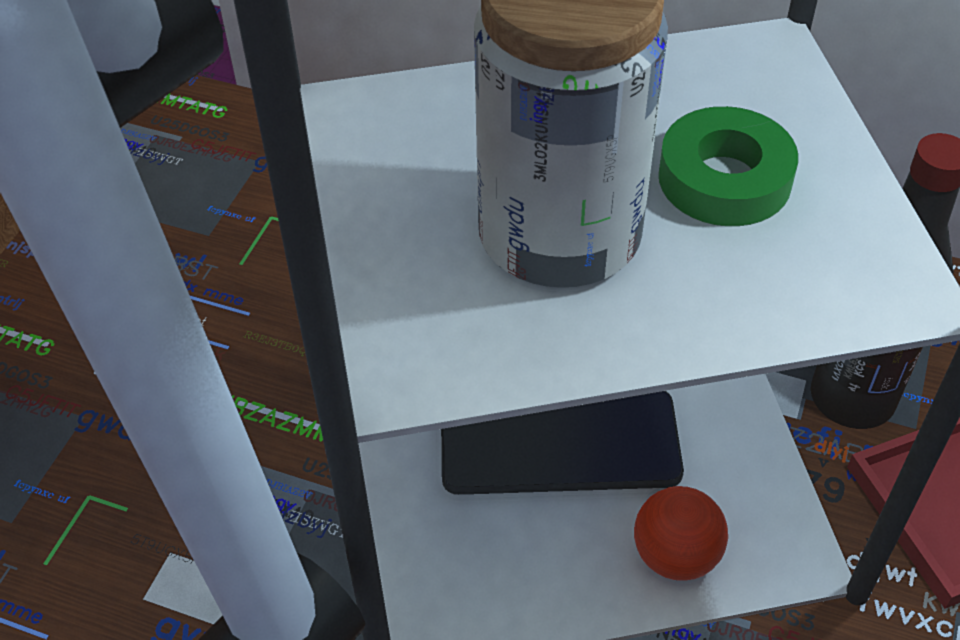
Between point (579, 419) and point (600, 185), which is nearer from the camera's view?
point (600, 185)

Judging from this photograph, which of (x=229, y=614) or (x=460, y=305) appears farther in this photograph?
(x=460, y=305)

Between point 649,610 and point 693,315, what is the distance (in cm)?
26.0

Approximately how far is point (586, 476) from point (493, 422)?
7.5cm

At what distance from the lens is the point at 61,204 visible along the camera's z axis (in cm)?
36.5

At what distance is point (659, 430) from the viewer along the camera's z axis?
833 millimetres

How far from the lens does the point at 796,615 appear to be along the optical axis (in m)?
0.761

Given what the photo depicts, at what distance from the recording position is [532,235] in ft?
1.815

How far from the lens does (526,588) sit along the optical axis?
77.0 centimetres

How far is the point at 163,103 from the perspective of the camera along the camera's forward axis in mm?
1073

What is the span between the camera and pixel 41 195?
1.186 ft

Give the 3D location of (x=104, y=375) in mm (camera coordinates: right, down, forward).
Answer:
(-129, 19, 423)

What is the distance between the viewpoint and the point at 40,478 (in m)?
0.832

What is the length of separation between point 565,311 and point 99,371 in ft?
0.753

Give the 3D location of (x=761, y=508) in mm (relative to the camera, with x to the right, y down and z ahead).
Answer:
(184, 123, 803)

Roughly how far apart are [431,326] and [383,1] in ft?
2.152

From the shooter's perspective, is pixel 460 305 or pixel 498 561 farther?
pixel 498 561
